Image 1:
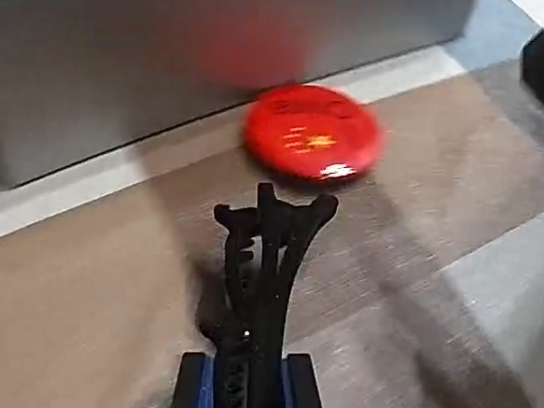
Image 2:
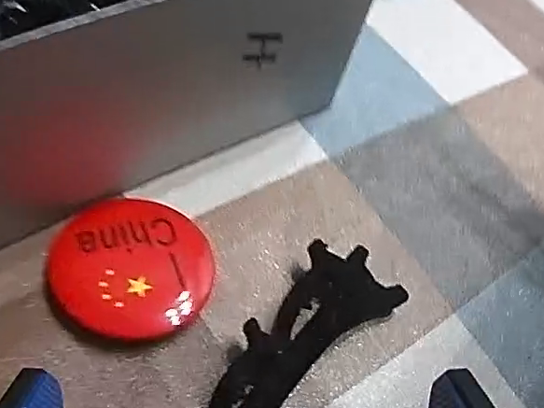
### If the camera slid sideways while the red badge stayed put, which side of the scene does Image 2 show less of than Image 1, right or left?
left

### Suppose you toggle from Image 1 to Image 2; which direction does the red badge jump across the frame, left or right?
left

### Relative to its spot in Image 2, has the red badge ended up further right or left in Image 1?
right

